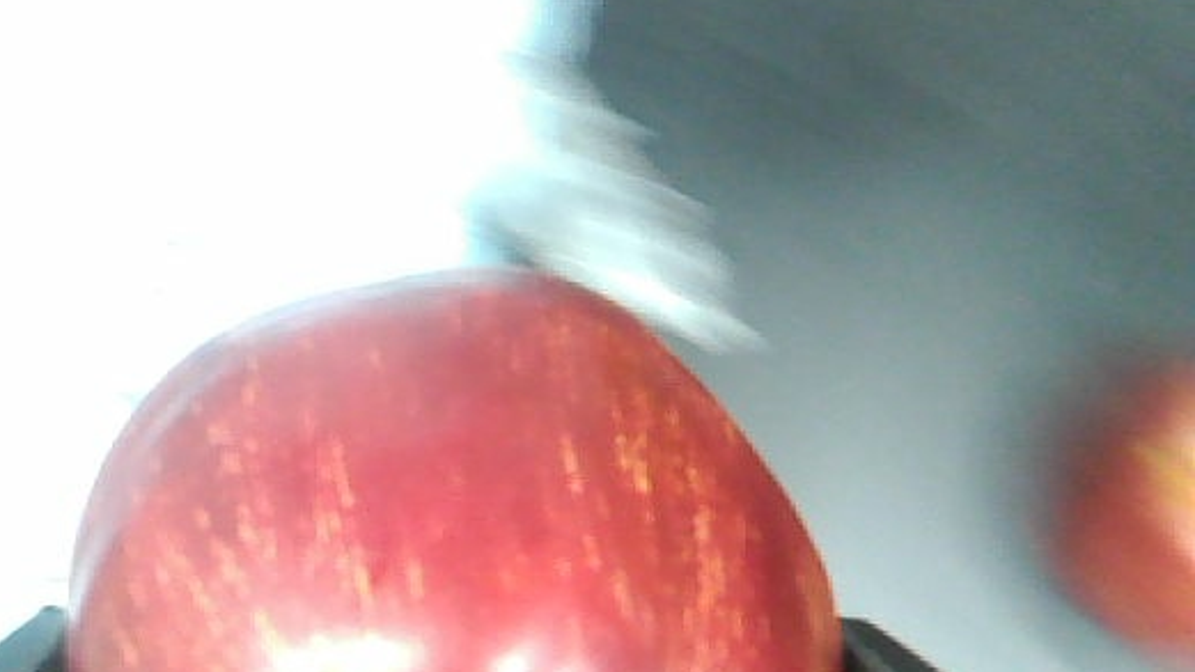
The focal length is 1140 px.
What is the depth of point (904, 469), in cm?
33.8
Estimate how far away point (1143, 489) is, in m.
0.305
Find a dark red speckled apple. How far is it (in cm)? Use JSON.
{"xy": [455, 560], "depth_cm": 8.6}
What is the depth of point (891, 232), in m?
0.352
